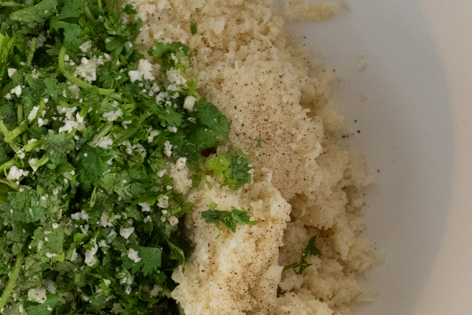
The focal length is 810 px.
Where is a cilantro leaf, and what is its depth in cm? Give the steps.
Location: (227, 217)
Edge pixels: (201, 214), (255, 221)
Span in the image = √((255 − 201)² + (221 − 214)²) = 54 px
Physical span ≈ 1.6 cm
Depth = focal length × physical span / span in the image = 810 × 1.6 / 54 = 24.0 cm
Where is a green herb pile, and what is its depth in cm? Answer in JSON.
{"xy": [56, 187], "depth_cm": 23.7}
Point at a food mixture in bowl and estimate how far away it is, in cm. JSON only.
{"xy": [124, 183], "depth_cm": 23.9}
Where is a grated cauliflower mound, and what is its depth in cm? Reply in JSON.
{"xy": [274, 199], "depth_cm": 23.9}
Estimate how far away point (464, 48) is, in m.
0.229
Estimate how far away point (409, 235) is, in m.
0.245
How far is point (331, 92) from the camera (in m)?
0.265
